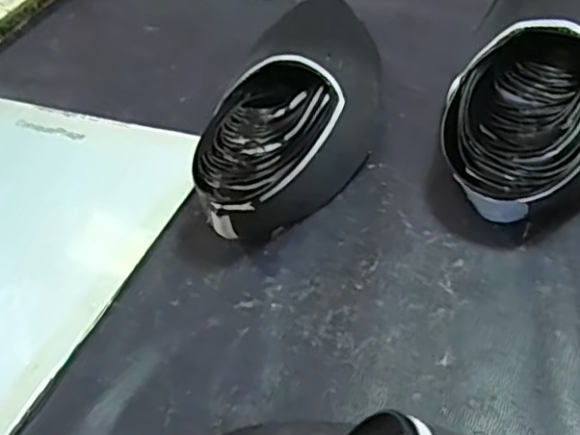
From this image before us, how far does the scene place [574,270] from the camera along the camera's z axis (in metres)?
0.445

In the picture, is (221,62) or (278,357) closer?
(278,357)

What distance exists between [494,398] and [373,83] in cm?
30.1

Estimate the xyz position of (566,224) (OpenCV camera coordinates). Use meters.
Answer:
(0.209, 0.006, 0.474)

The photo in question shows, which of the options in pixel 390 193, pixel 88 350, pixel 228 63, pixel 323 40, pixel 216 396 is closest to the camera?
pixel 216 396

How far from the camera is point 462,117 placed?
486mm

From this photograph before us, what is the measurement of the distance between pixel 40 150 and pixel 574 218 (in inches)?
19.38

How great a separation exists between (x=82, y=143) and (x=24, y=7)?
278 mm

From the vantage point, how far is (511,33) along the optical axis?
50.2cm

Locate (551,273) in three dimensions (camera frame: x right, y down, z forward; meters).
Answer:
(0.185, 0.040, 0.445)

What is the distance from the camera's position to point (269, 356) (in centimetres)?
44.2

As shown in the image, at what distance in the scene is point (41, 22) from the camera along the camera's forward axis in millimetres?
804

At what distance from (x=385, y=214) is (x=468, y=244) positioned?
0.073 m

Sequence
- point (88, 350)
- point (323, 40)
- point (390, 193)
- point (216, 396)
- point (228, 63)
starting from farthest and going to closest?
point (228, 63) → point (323, 40) → point (390, 193) → point (88, 350) → point (216, 396)

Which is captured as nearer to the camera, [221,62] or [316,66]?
[316,66]

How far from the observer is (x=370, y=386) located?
412 millimetres

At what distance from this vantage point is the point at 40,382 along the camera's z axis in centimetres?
45.9

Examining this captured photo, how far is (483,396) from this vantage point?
1.295 ft

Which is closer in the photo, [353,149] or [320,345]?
[320,345]

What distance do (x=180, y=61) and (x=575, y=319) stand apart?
1.615 feet

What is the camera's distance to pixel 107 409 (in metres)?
0.435

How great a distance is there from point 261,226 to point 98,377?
16.0cm

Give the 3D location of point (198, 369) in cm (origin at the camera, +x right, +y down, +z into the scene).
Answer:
(-6.0, 10.1, 44.4)
